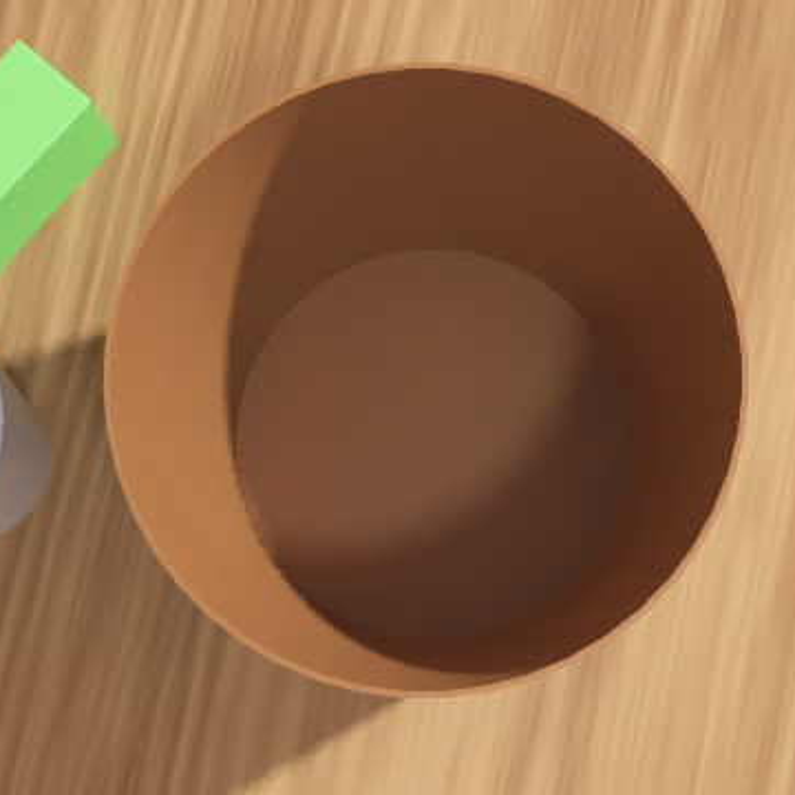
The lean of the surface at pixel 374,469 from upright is 90 degrees.
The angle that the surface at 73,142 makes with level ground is 90 degrees.
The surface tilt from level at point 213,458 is 83 degrees.
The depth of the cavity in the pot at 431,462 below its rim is 0.105 m.
